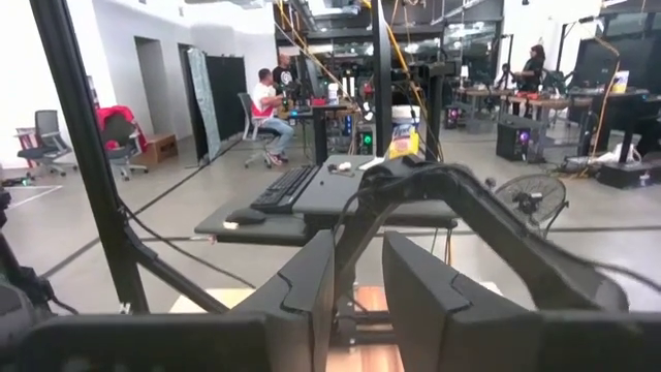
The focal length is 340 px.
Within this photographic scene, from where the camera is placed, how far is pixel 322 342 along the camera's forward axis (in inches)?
3.23

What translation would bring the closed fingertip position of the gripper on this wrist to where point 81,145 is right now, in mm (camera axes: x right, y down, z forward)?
(-403, -87, 418)

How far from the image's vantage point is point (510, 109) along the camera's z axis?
5517 millimetres

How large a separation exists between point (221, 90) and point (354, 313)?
567.2cm

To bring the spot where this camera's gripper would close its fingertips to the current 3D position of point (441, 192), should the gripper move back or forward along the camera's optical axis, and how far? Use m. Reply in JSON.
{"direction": "forward", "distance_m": 0.278}

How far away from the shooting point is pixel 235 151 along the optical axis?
5.95 meters

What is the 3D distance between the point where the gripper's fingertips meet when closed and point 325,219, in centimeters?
81.7

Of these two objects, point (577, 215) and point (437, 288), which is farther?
point (577, 215)

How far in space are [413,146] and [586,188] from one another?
3475mm

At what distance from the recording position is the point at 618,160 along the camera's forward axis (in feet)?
12.40

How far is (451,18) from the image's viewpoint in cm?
558.9

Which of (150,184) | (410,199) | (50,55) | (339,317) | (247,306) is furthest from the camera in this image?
(150,184)

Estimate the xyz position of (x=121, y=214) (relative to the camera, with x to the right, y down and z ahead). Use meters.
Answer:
(-0.358, 0.046, 0.577)

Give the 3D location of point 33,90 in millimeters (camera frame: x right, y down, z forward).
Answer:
(-4065, -1354, 4577)

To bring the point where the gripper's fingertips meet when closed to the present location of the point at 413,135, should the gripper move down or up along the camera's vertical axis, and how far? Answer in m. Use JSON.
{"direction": "up", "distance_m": 0.212}

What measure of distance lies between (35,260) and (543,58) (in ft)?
21.39

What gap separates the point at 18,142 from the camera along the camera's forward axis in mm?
4532

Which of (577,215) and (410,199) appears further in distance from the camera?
(577,215)

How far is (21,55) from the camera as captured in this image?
4.42 metres

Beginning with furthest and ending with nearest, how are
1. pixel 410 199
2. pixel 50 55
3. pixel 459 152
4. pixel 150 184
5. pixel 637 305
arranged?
pixel 459 152 > pixel 150 184 > pixel 637 305 > pixel 50 55 > pixel 410 199

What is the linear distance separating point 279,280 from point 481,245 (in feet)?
9.56

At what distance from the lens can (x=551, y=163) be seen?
4.41 m

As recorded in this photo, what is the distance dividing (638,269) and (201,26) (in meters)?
6.35

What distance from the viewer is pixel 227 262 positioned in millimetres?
2559

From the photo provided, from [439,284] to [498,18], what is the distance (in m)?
6.55

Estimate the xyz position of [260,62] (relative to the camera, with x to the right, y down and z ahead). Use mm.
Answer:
(-1137, -2149, 5700)

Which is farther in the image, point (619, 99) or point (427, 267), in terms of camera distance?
point (619, 99)
